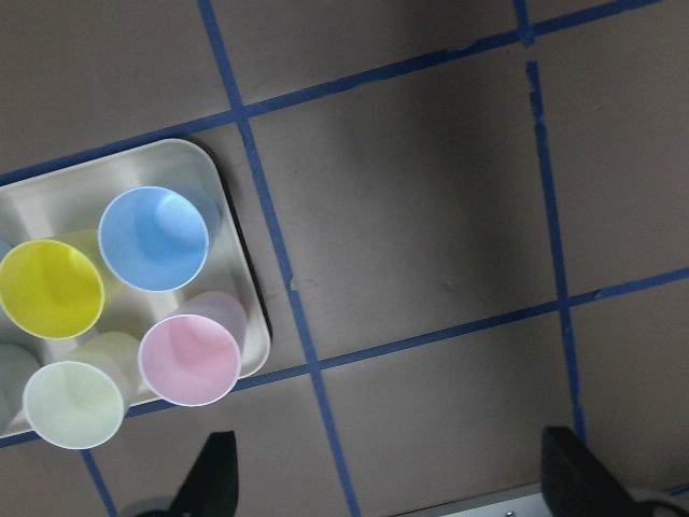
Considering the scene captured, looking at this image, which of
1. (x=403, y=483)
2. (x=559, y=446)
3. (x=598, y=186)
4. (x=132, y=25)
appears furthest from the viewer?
(x=403, y=483)

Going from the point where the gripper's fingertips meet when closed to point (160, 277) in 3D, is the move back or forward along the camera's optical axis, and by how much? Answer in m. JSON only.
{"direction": "forward", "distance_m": 0.214}

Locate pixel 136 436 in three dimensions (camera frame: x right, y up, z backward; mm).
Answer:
(-211, -177, -491)

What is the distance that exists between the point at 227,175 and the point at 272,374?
19.3cm

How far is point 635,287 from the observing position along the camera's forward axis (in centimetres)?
46.3

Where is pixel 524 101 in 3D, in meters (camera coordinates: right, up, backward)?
(0.147, 0.131, -0.417)

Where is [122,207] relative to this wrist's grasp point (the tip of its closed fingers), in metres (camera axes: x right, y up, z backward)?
(-0.178, 0.095, -0.203)

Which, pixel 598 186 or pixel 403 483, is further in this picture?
pixel 403 483

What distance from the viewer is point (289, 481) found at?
511 mm

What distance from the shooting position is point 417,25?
1.305 ft

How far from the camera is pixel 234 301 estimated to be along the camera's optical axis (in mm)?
450

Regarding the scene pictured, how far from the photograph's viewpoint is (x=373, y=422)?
49.5cm

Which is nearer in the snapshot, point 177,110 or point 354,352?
point 177,110

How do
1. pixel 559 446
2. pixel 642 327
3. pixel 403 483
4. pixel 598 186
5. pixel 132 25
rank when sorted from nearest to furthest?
pixel 559 446 → pixel 132 25 → pixel 598 186 → pixel 642 327 → pixel 403 483

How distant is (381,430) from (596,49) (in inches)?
15.52

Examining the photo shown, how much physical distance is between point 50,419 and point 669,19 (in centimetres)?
59.4

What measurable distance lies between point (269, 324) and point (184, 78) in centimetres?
22.5

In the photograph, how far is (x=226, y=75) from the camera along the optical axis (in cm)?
40.4

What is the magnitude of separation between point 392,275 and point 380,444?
0.586ft

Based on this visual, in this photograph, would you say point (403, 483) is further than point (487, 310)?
Yes

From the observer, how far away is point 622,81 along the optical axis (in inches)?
16.32

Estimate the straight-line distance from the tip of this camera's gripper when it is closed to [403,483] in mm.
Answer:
398

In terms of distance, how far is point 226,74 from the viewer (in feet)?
1.32

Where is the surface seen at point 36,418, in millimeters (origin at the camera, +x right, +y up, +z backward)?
(-247, -127, -391)

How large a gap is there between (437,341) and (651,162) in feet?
0.81

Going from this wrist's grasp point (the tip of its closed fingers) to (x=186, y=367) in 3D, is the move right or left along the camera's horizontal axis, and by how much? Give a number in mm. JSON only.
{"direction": "left", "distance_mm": 140}

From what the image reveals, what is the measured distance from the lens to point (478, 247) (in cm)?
45.1
